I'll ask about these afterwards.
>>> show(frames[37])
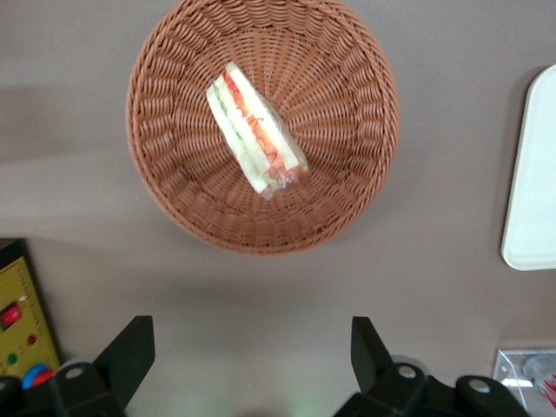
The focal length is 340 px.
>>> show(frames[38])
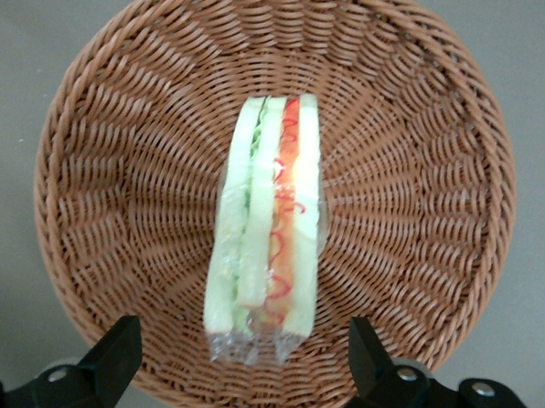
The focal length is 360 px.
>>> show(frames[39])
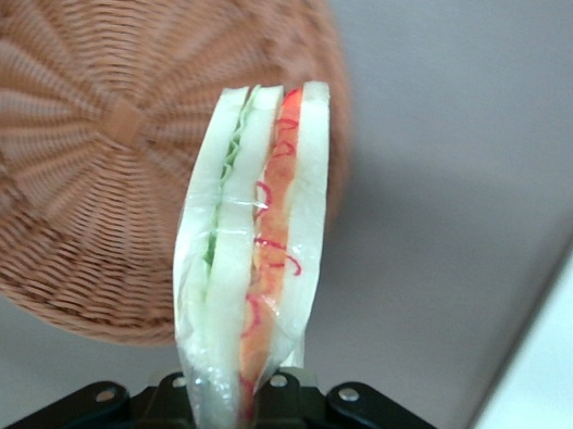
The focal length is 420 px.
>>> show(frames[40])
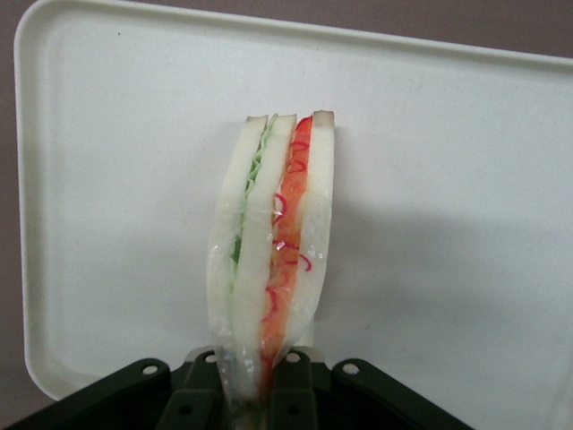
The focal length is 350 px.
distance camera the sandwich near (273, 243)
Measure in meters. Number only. 0.139
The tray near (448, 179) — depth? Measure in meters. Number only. 0.208
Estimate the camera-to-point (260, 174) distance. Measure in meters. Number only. 0.161
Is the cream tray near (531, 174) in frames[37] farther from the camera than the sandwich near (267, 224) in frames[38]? Yes.
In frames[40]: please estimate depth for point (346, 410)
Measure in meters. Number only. 0.106
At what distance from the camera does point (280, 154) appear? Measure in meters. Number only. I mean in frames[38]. 0.192
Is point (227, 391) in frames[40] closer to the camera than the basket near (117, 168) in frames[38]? Yes.
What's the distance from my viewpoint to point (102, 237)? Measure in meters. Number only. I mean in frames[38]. 0.246
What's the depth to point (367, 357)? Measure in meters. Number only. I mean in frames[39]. 0.330
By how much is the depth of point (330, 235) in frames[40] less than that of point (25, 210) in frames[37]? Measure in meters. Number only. 0.232
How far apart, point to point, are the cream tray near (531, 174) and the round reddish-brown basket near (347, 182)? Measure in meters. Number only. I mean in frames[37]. 0.240
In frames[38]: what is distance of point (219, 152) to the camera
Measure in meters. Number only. 0.246
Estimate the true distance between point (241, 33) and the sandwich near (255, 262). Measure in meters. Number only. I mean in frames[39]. 0.180
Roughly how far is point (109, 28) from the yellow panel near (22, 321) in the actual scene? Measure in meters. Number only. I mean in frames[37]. 0.395
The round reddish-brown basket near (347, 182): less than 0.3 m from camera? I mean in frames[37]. No.
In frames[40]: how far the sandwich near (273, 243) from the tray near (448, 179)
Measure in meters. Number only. 0.127
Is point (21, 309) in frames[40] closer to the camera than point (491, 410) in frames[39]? Yes.
